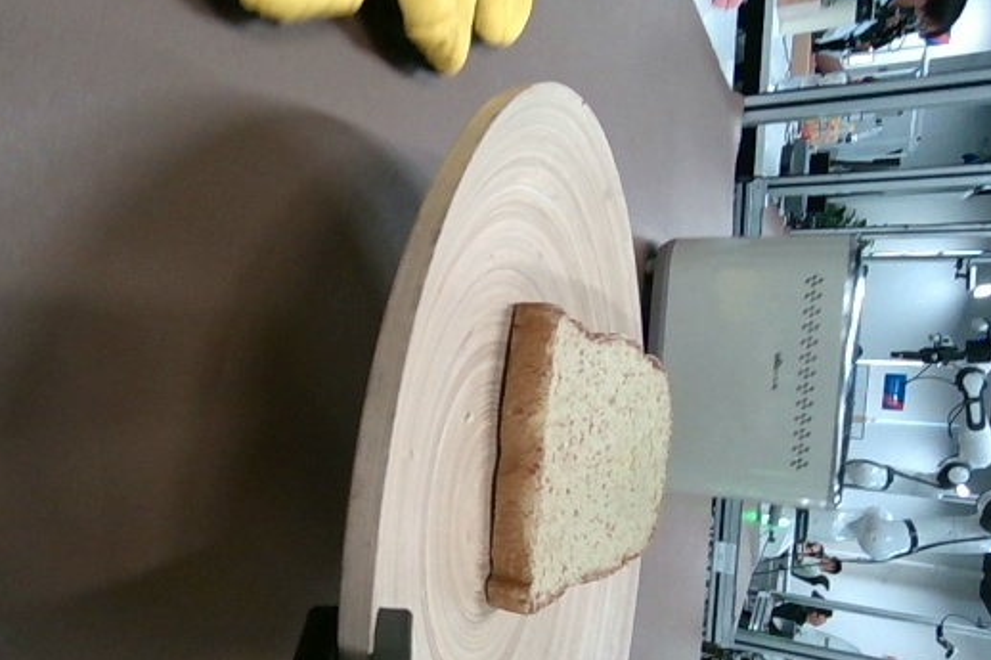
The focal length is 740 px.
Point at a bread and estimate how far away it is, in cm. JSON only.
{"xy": [580, 460], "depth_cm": 28.2}
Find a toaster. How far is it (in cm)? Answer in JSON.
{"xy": [762, 374], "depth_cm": 65.5}
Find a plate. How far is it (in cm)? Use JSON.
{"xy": [513, 278], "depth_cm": 25.6}
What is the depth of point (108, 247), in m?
0.18
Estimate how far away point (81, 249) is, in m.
0.17
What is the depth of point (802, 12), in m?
1.88
